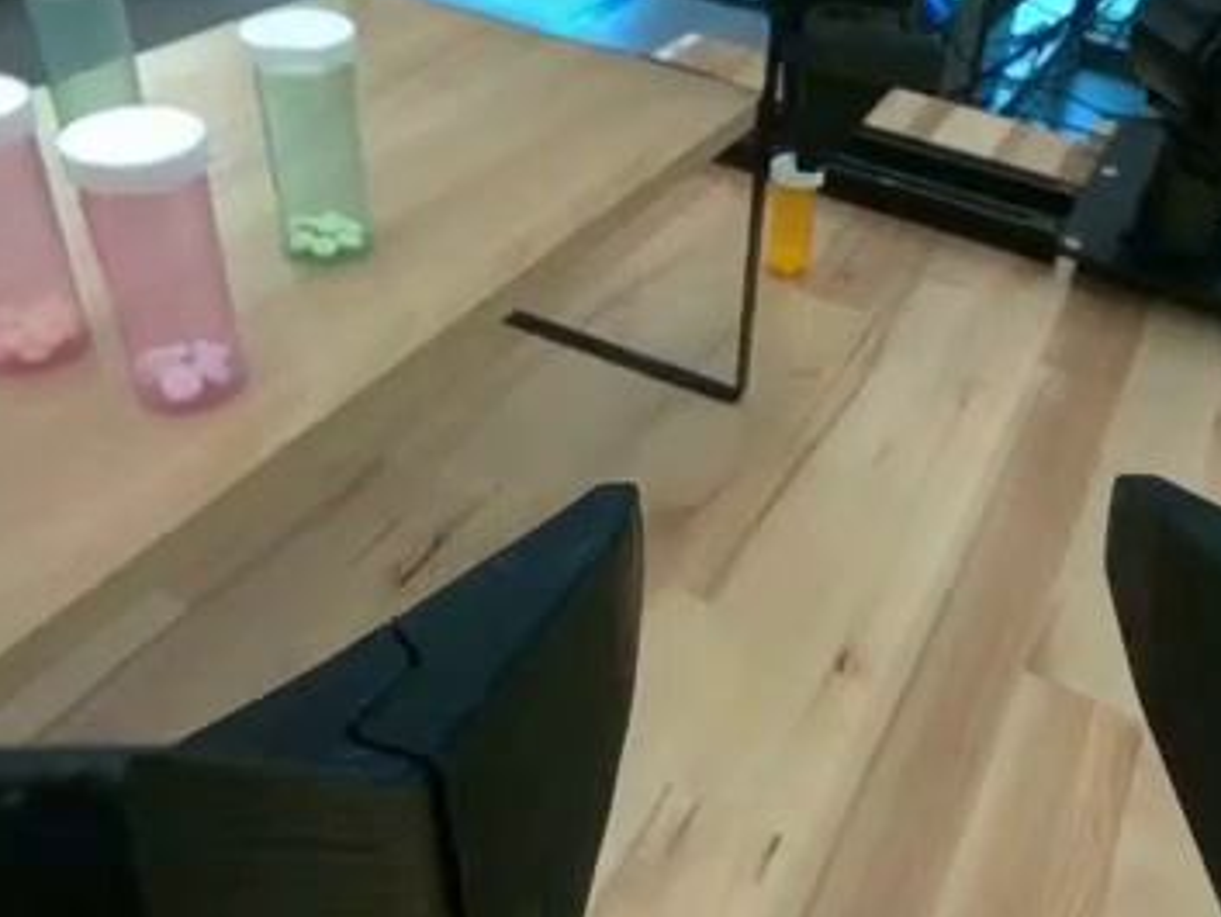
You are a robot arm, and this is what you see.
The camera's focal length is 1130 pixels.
Can you confirm whether the pale green medicine bottle located at (295, 43) is narrower than 0.01m? No
From the pink medicine bottle located at (133, 150) to the pale green medicine bottle located at (295, 43): what is the 3D move in camera-relative left/right, up/down and forward/back? Right: 0.008m, up: 0.035m and forward: 0.055m
